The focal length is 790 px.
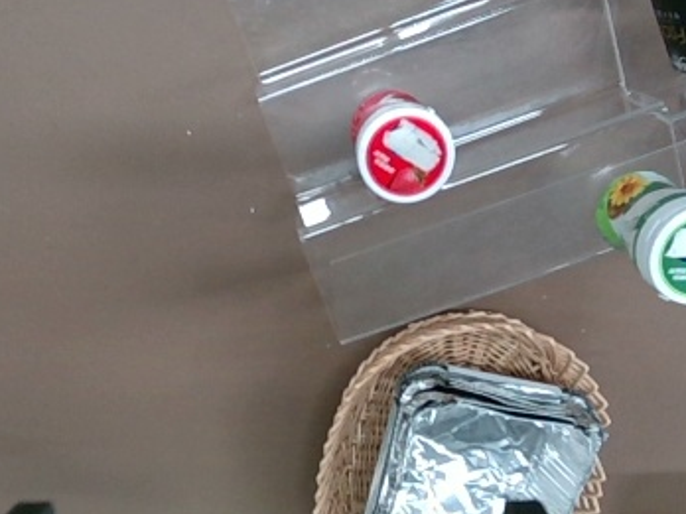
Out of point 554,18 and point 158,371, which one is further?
point 158,371

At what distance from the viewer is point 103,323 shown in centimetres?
62.7

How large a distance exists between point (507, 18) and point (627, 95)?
0.108 metres

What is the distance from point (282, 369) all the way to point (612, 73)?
1.136 ft

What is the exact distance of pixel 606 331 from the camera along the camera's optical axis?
648 mm

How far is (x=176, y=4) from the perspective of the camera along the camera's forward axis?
0.549 metres

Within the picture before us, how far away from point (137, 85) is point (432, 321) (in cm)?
29.0

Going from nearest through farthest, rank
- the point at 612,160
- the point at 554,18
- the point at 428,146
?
the point at 428,146 → the point at 612,160 → the point at 554,18

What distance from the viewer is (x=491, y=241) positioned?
0.509m

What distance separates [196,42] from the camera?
0.559 meters

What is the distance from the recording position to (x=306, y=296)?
63.3 cm

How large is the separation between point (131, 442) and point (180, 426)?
0.145 ft

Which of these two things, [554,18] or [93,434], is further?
[93,434]

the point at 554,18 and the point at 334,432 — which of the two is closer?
the point at 554,18

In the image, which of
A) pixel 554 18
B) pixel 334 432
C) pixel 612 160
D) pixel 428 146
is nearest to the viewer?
pixel 428 146

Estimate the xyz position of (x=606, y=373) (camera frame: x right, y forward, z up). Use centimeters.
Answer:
(22.0, 66.0, -9.7)

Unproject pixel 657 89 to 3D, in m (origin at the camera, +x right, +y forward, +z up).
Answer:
(0.228, 0.568, 0.122)

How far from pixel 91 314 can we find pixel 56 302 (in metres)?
0.029

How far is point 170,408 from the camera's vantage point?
654 millimetres

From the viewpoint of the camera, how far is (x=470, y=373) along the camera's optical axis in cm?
59.5

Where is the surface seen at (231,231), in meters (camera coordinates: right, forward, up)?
(-0.087, 0.609, 0.020)

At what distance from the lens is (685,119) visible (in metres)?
0.483

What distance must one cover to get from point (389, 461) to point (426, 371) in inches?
2.89
